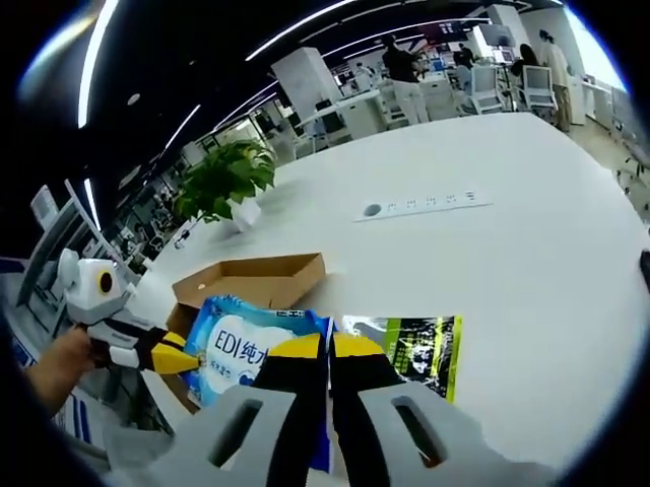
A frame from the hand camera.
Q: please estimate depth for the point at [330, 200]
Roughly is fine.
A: roughly 57 cm
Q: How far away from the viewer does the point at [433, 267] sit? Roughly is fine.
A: roughly 28 cm
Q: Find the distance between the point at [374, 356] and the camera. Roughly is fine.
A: roughly 8 cm
